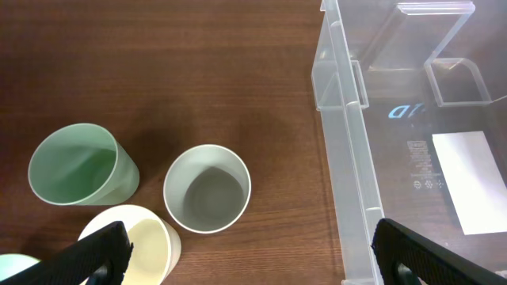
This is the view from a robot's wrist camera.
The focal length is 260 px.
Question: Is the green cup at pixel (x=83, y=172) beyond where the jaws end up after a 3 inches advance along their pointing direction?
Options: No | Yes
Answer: Yes

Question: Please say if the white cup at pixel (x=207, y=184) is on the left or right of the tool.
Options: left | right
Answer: left

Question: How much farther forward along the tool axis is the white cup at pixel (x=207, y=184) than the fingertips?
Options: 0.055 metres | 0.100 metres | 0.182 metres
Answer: 0.182 metres

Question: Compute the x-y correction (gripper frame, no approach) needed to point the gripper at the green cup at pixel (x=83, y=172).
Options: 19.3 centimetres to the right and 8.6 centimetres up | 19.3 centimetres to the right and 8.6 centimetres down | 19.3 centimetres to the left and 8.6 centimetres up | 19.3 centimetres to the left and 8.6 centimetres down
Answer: 19.3 centimetres to the left and 8.6 centimetres down

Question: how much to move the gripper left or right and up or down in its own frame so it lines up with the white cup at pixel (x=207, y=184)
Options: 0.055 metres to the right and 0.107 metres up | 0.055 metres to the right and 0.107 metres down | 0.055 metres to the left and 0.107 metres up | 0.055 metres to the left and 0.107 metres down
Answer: 0.055 metres to the left and 0.107 metres down

